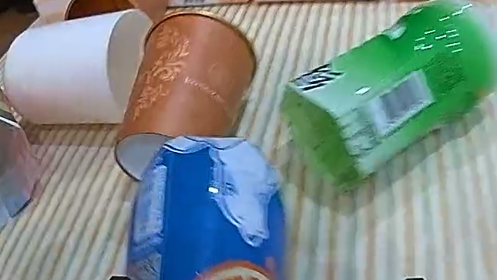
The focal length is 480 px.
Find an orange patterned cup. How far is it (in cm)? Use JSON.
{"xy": [186, 90], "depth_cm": 23.7}
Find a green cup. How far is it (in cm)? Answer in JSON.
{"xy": [387, 98], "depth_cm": 21.3}
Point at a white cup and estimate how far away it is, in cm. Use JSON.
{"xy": [71, 79], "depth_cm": 27.3}
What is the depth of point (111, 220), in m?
0.256
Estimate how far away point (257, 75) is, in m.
0.332
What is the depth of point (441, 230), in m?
0.217
